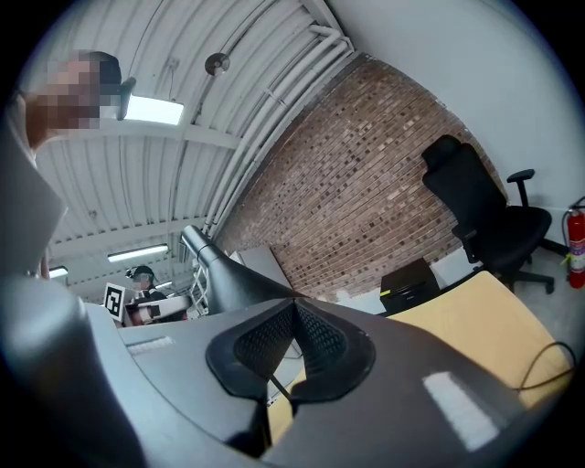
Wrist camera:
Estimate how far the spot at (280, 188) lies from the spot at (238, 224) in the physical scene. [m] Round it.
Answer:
1.2 metres
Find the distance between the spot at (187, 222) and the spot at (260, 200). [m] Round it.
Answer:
1.8 metres
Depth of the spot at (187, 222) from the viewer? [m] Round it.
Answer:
2.5 metres
